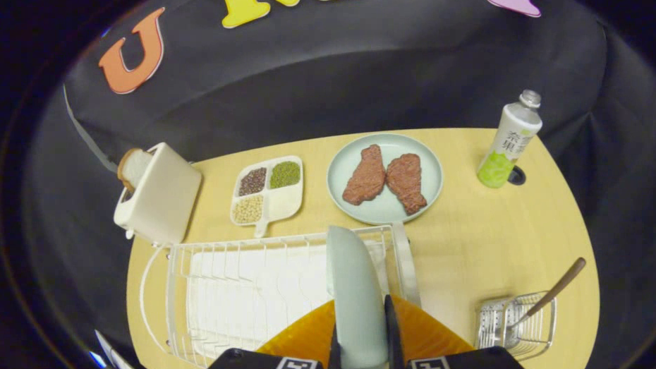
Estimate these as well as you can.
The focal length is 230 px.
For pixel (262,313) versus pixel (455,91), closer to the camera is pixel (262,313).
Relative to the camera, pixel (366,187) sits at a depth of 39.8 centimeters.
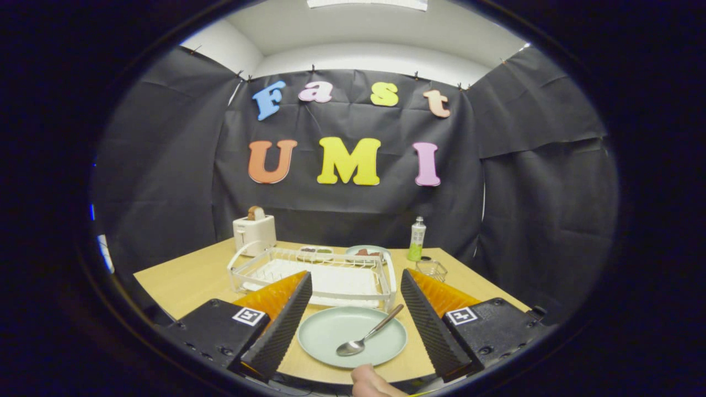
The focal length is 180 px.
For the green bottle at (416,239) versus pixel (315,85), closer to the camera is the green bottle at (416,239).
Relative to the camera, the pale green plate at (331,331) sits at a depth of 23.8 centimeters.
